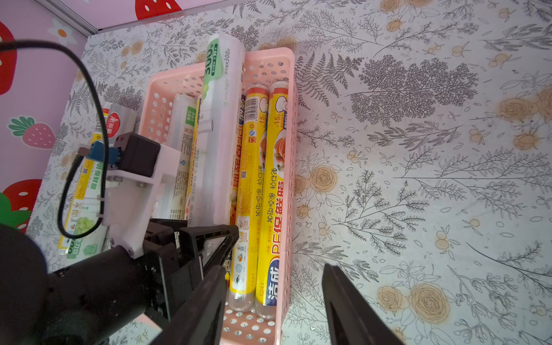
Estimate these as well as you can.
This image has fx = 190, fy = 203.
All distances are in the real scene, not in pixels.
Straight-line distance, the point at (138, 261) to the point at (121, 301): 1.0 inches.
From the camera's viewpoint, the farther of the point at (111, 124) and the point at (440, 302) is the point at (111, 124).
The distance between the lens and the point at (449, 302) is 8.7 inches.
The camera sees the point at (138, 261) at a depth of 6.3 inches.
